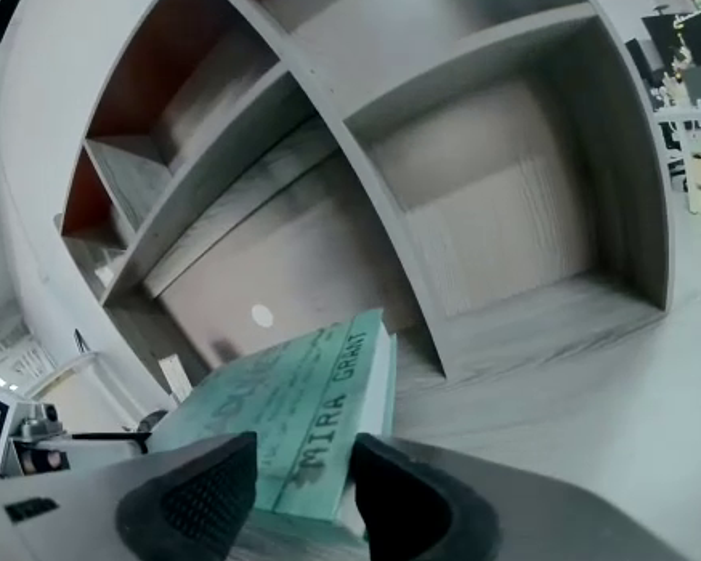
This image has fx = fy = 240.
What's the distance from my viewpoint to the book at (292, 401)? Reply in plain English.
The depth is 4.6 inches.
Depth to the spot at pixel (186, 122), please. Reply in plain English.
Its depth is about 12.7 inches.
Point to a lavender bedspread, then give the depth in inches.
I can't find the lavender bedspread in this picture.
